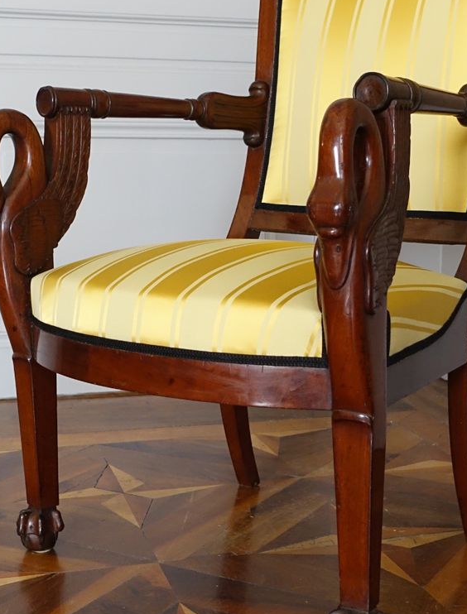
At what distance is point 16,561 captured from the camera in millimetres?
1486

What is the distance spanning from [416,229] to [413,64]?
27cm

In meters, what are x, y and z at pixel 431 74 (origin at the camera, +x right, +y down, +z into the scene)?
(0.32, -0.38, 1.51)

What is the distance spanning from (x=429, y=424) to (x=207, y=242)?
37.4 inches

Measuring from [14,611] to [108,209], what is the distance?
1285mm

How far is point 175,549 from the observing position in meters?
1.53

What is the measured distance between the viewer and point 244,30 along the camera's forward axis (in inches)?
96.0

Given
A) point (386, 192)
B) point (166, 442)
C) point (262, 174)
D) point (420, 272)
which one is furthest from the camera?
point (166, 442)

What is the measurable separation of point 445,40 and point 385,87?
1.63ft

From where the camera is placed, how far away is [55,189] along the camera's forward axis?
1407mm

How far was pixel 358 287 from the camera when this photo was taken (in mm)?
1043

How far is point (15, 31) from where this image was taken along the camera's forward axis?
7.54ft

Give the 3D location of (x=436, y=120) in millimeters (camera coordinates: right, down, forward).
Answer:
(326, -300, 1492)

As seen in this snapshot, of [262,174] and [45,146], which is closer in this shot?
[45,146]

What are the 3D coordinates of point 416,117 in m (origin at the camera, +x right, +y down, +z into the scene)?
(0.30, -0.31, 1.51)

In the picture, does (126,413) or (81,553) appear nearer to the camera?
(81,553)

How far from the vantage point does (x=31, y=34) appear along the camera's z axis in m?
2.31

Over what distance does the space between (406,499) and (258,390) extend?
0.73 meters

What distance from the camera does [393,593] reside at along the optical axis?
1384mm

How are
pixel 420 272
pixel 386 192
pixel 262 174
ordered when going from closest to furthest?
pixel 386 192, pixel 420 272, pixel 262 174

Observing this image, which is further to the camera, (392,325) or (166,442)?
(166,442)

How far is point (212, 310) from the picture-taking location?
1142mm

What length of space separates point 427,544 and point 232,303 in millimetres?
662
